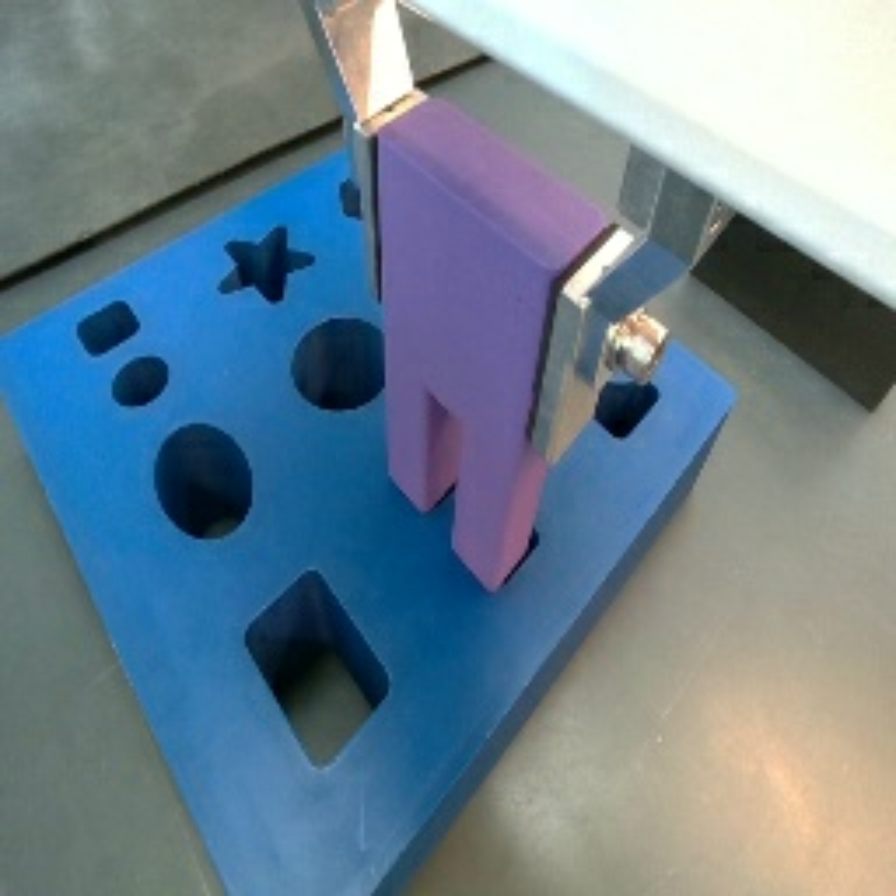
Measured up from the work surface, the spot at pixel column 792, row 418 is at 0.0 inches.
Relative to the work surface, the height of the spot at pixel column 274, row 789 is 2.0 inches.
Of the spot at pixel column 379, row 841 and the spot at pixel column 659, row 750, the spot at pixel column 659, row 750 is lower.
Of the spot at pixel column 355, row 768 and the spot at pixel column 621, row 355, the spot at pixel column 621, row 355 is higher.
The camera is 8.4 inches above the work surface.
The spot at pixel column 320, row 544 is 2.0 inches above the work surface.
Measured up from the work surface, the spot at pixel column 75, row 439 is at 2.0 inches.
